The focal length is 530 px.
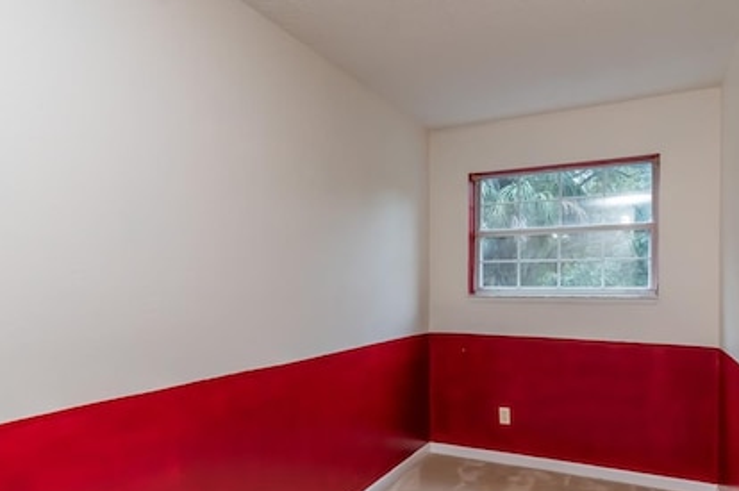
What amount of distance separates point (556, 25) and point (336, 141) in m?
1.15

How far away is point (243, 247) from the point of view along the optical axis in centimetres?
212

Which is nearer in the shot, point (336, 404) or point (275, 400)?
point (275, 400)

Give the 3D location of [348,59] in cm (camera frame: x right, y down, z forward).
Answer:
(-11, -93, 274)

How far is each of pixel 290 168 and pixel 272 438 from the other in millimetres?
1182

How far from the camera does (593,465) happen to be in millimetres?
3375

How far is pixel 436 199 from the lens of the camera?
12.9 feet

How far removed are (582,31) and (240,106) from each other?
1541 millimetres

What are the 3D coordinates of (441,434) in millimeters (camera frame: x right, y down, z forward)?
(515, 1363, 3802)

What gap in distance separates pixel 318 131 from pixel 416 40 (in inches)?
24.5

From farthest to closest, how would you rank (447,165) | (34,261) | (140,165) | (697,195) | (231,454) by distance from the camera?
(447,165) → (697,195) → (231,454) → (140,165) → (34,261)

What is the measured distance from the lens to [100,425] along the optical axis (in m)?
1.54

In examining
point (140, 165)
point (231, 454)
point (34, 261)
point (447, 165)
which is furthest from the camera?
point (447, 165)

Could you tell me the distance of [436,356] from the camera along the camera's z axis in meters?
3.86

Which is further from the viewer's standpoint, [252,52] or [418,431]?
[418,431]

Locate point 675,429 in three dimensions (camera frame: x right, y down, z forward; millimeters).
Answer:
(1829, 1105, 3206)

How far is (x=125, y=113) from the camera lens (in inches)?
65.0

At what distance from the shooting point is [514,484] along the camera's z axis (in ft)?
10.6

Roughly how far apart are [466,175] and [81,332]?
289cm

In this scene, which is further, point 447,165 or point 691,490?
point 447,165

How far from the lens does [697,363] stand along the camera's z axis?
3.18 m

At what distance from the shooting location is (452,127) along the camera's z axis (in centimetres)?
389

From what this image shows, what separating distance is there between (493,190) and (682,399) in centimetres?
177
